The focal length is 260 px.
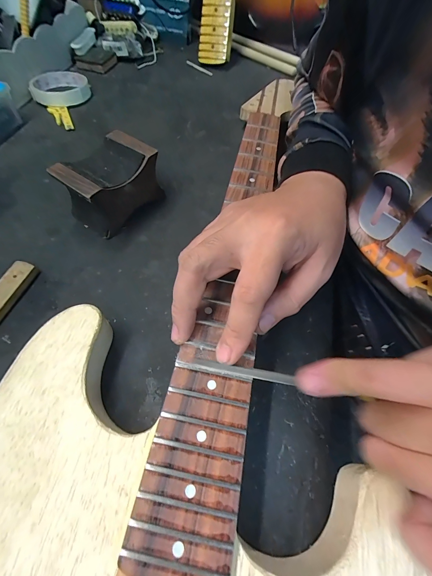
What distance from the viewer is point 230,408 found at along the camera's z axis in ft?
0.553

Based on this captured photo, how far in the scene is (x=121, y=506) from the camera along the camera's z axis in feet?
0.480

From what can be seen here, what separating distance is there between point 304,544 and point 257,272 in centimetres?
17.7

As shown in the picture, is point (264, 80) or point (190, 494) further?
point (264, 80)

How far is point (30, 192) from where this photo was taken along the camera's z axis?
12.45 inches

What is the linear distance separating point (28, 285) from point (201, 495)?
230mm

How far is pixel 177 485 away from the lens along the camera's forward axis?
0.146 meters

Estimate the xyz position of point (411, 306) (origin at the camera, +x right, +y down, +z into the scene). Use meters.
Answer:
(0.180, 0.017, 0.241)

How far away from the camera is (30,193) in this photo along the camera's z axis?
0.315 m

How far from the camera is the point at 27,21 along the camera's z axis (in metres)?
0.393

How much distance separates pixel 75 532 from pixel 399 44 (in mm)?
348

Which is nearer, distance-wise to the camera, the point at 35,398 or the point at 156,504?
the point at 156,504

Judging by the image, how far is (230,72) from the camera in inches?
20.41

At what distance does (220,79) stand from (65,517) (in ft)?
2.118

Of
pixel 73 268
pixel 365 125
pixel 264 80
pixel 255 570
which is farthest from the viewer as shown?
pixel 264 80

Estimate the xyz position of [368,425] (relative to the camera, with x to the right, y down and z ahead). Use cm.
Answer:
(9.6, 8.7, 16.5)

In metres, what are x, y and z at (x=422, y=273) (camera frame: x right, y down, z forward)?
(0.165, -0.012, 0.210)

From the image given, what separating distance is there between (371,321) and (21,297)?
357 mm

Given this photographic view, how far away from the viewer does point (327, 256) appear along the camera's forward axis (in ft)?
0.623

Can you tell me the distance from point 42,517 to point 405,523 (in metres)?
0.190

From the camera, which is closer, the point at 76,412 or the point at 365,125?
the point at 76,412

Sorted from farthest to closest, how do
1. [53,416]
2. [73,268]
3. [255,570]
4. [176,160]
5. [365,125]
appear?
1. [176,160]
2. [73,268]
3. [365,125]
4. [53,416]
5. [255,570]

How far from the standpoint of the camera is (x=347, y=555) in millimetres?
142
